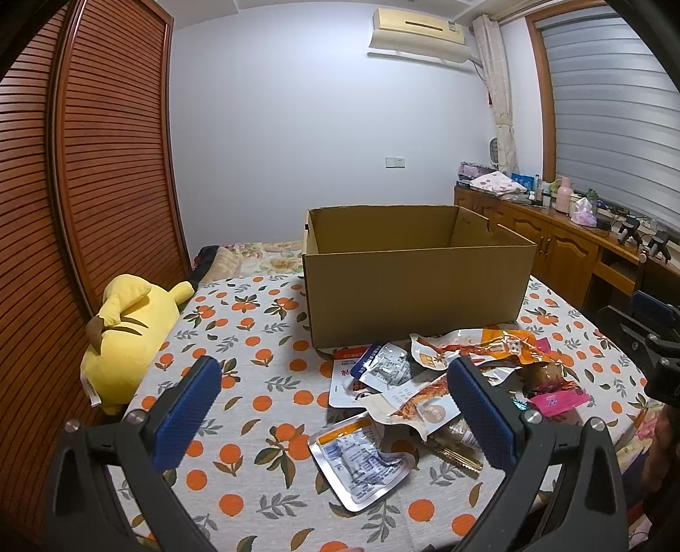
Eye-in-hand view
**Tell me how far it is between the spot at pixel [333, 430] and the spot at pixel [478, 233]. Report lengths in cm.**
39.5 centimeters

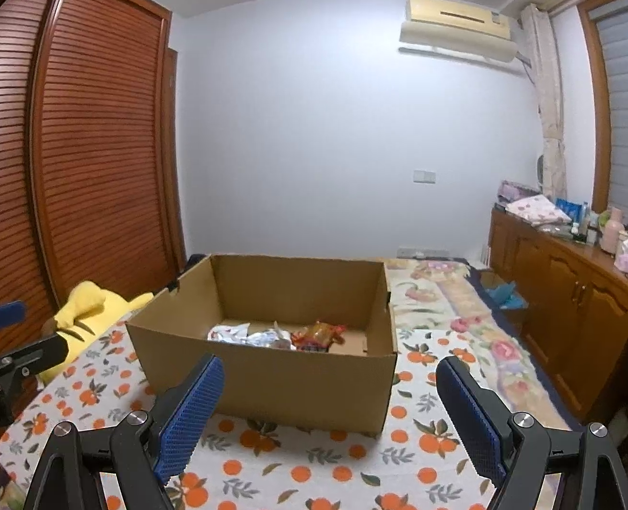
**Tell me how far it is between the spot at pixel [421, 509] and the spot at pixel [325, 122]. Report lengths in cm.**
216.4 centimeters

